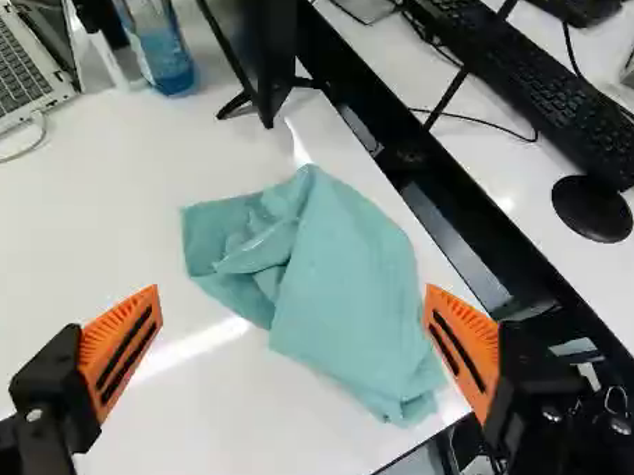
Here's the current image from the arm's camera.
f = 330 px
what is distance of the keyboard at (532, 81) to the camera
I need it in centimetres. Round it. Format: JSON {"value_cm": 46}
dist the blue-green towel at (347, 291) to the surface at (290, 330) in centimetres? Round it. Format: JSON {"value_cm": 7}
Check: the blue-green towel at (347, 291) nearer than 70 centimetres to camera? Format: JSON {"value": true}
Distance of the surface at (560, 443) from the lens in centimetres? Round it. Format: JSON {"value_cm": 10}
Which one is deeper in the image, the surface at (149, 106) or the surface at (449, 266)? Format: JSON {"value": "surface at (149, 106)"}
Can you tell me which is farther away, the surface at (179, 248) or the surface at (290, 330)? Format: JSON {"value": "surface at (179, 248)"}
